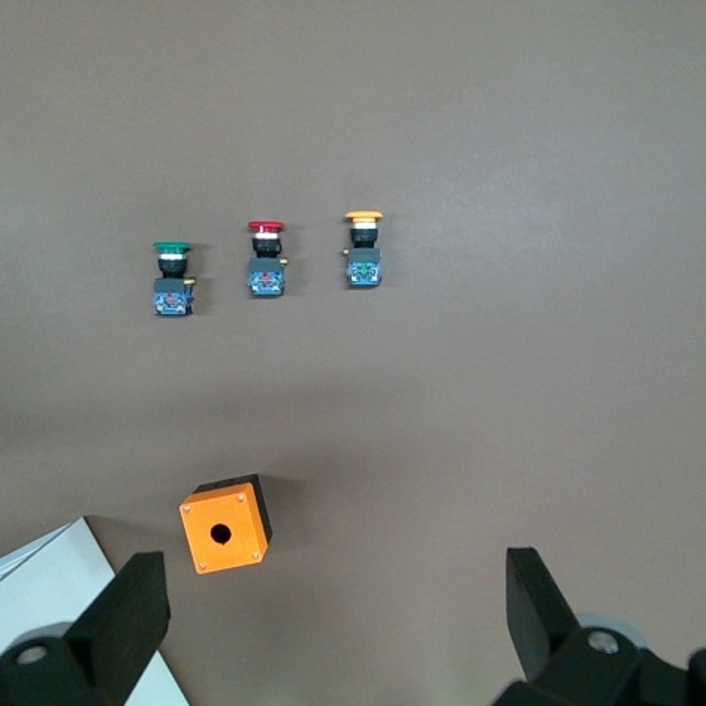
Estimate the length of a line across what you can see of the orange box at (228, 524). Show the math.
Real size: about 8.5 cm
Edges: (186, 534), (266, 515)
Size in pixels = sqrt((266 - 186)^2 + (534 - 515)^2) = 82 px
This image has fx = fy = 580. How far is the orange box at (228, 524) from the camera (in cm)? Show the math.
Depth = focal length * real size / size in pixels = 580 * 8.5 / 82 = 60.1 cm
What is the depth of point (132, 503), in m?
0.666
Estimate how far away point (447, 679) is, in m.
0.687
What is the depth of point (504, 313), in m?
0.637
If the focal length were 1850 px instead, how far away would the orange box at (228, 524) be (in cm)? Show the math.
Depth = focal length * real size / size in pixels = 1850 * 8.5 / 82 = 191.8 cm
